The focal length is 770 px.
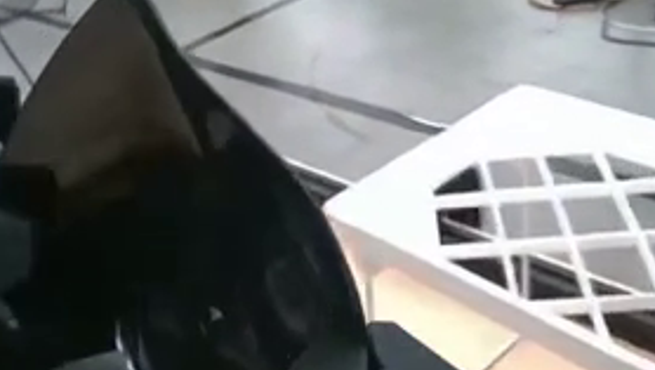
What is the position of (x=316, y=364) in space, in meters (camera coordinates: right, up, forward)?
(-0.001, -0.021, 0.090)

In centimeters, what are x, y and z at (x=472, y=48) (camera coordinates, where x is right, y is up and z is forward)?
(48.0, 45.3, 263.6)

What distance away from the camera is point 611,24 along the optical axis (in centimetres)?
264.2

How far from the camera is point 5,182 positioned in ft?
0.555

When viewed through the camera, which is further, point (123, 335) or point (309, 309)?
point (123, 335)

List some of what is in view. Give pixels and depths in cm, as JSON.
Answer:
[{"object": "plate", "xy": [163, 217], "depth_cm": 14.2}]

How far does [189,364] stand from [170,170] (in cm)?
3.8

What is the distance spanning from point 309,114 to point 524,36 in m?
0.813

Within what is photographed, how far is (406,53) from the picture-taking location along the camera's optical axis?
8.768ft

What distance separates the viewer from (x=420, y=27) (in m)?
2.852

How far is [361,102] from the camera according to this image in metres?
2.399

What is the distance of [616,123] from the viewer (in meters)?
0.348

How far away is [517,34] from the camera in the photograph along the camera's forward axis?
8.788 feet

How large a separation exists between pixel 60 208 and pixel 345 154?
198.4 cm

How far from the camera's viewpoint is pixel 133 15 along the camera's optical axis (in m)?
0.131

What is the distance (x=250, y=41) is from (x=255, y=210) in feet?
9.404

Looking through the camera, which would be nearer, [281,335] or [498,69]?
[281,335]

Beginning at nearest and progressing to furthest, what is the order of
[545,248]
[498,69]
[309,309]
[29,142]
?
[309,309] < [29,142] < [545,248] < [498,69]
